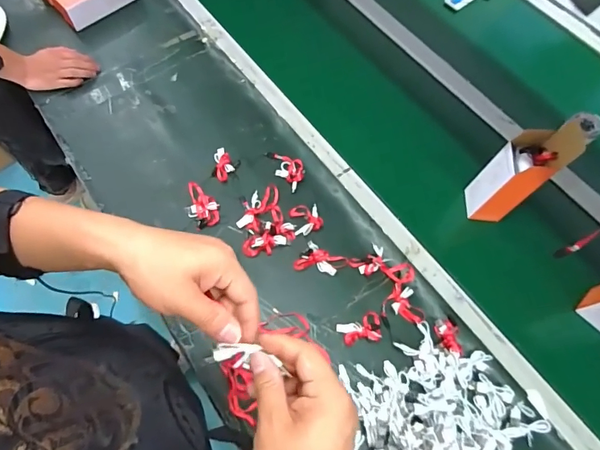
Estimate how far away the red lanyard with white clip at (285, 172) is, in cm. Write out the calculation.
Edges: (266, 153), (298, 185)
Actual span ~ 8.9 cm
Apparent span = sqrt((298 - 266)**2 + (185 - 153)**2) = 45 px
Focal length ~ 420 px
Distance = focal length * actual span / apparent span = 420 * 8.9 / 45 = 83.1 cm
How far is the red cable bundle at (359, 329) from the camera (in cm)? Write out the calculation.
Edges: (336, 328), (381, 328)
Actual span ~ 7.5 cm
Apparent span = 381 - 336 = 45 px
Distance = focal length * actual span / apparent span = 420 * 7.5 / 45 = 70.0 cm
